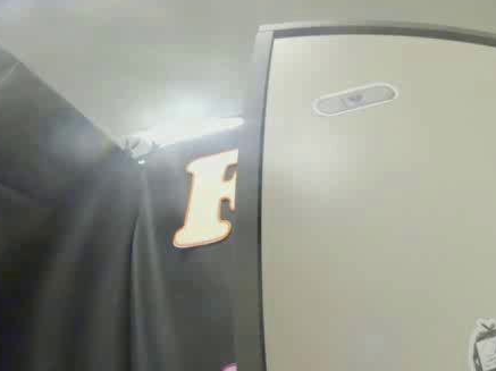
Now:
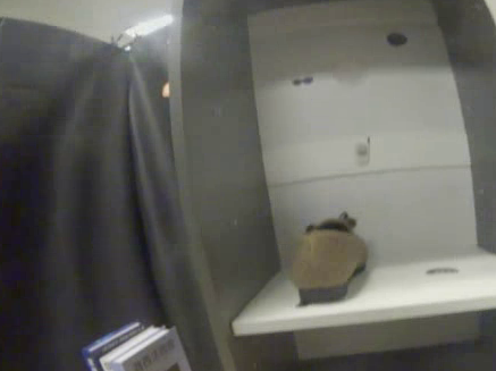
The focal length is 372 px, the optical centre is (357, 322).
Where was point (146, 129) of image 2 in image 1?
[148, 276]
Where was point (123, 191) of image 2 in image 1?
[115, 351]
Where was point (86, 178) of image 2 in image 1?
[75, 327]
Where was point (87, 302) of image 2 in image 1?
out of view
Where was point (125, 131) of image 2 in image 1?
[124, 275]
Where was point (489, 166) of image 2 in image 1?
out of view
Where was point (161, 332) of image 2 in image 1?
out of view
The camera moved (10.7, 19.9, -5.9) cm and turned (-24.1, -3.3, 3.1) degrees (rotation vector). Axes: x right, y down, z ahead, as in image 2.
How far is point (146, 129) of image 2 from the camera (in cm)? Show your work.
Same point in image 1: (148, 276)
Lens distortion: too large to triangulate
Depth ~ 78.2 cm
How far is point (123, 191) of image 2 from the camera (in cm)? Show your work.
Same point in image 1: (115, 351)
Lens distortion: too large to triangulate
Depth ~ 80.9 cm
